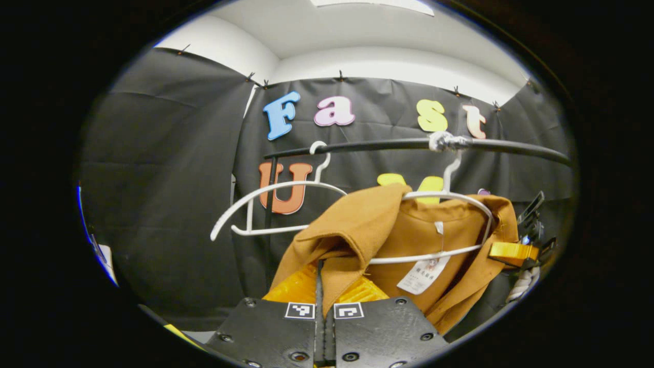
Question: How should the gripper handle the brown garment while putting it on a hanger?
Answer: Hold the fabric gently near the collar and ease it over the hanger's end without pulling hard.

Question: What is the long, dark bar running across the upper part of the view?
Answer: It is a rail for hanging clothes.

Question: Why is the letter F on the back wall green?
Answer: It's blue, not green.

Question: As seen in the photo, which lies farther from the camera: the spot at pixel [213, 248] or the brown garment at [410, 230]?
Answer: spot at pixel [213, 248]

